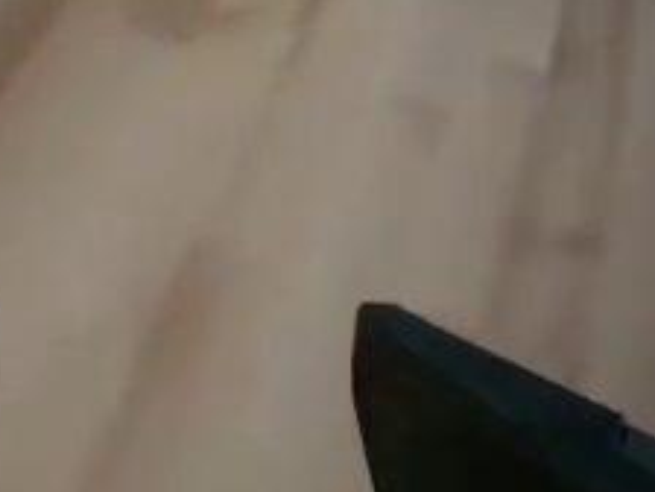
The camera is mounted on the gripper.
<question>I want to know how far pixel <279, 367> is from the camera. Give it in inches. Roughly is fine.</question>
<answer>16 in</answer>
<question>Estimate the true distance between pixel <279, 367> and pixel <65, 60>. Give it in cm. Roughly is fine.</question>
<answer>18 cm</answer>
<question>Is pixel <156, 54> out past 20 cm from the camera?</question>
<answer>Yes</answer>
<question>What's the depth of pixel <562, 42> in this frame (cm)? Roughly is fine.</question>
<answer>60 cm</answer>
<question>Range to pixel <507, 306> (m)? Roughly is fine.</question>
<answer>0.48 m</answer>
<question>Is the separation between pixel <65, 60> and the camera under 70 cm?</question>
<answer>Yes</answer>
